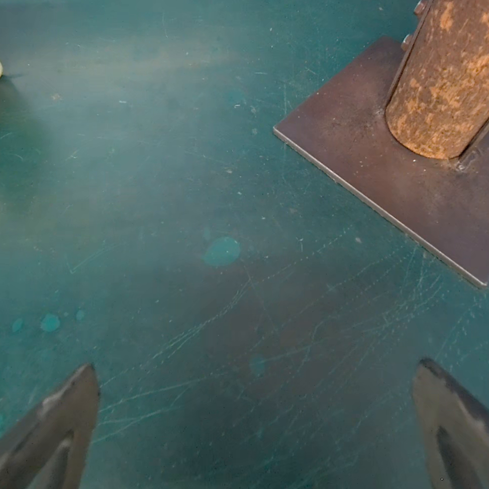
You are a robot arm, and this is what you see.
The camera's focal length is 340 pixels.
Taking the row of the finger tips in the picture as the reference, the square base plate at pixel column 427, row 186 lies above it.
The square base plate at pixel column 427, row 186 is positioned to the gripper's right.
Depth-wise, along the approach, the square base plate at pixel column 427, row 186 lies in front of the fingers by 5.3 inches.
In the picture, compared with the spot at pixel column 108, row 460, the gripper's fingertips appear higher.
